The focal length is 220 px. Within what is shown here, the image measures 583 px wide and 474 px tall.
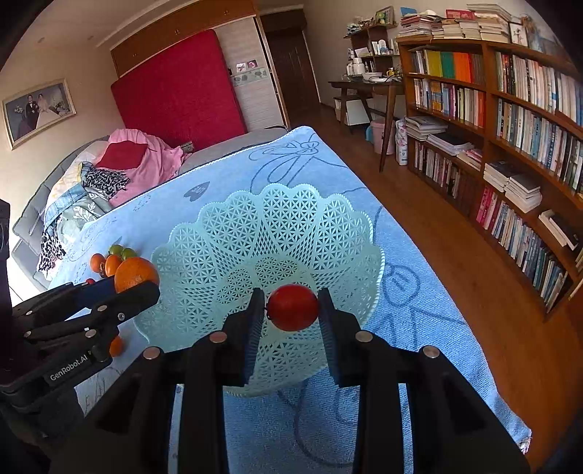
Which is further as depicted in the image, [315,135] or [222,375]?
[315,135]

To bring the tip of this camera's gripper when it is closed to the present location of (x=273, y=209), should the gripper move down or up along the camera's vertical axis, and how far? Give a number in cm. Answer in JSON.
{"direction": "up", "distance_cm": 7.1}

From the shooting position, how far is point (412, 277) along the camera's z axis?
193 millimetres

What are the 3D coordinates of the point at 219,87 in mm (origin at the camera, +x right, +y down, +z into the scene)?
(-935, -2049, 2425)

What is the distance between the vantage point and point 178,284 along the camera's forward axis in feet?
0.696

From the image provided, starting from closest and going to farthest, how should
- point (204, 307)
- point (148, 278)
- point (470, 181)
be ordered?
1. point (148, 278)
2. point (204, 307)
3. point (470, 181)

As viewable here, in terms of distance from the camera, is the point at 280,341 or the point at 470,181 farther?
the point at 470,181

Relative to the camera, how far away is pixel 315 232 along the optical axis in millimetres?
233

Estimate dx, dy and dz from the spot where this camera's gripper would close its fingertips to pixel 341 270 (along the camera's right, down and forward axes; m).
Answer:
(0.045, -0.009, 0.065)

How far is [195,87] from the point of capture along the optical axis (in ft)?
7.722

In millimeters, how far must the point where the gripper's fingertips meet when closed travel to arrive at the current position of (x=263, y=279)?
99

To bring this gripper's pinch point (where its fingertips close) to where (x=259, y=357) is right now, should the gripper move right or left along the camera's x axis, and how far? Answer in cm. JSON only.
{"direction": "left", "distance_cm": 2.4}

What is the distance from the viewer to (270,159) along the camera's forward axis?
1.417ft

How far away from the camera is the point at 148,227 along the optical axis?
395 mm

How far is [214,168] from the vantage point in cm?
52.4

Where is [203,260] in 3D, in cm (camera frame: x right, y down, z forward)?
(-9.7, 2.4, 24.2)

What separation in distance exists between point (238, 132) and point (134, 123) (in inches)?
67.32

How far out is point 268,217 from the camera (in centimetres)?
26.1

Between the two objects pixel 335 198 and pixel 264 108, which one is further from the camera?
pixel 264 108

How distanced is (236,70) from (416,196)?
3.017 metres

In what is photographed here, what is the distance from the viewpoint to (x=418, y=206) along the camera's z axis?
4.322 feet

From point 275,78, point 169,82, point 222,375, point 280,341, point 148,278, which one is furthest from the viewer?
point 275,78

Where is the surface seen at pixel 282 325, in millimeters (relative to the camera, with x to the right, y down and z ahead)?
(-3, 45, 113)

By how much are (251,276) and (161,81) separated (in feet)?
11.404

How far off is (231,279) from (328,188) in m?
0.196

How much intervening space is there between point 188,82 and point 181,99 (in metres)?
0.269

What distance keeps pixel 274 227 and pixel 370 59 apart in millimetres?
2433
